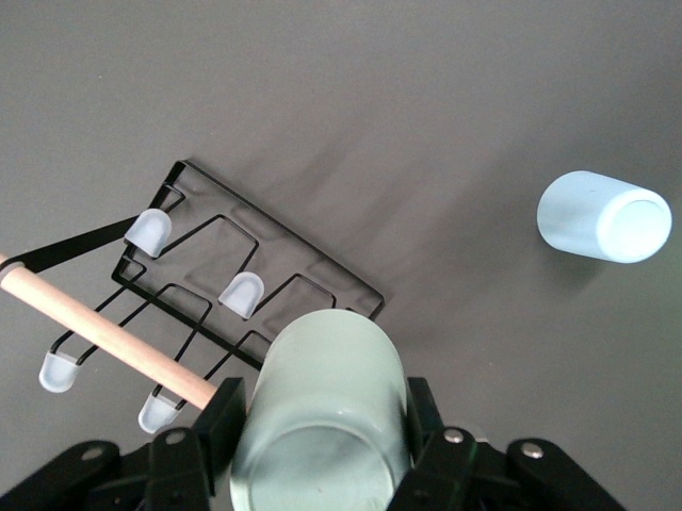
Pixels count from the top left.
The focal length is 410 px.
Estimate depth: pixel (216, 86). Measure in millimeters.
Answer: Estimated at 350 mm.
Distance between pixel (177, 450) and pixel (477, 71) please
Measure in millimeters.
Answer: Roughly 361 mm.
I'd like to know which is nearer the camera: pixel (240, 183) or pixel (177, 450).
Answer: Pixel (177, 450), by the look of it.
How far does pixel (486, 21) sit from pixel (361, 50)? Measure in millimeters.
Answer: 108 mm or so.
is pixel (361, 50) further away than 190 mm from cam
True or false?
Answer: true
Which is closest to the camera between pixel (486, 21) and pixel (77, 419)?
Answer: Pixel (486, 21) is nearer the lens.
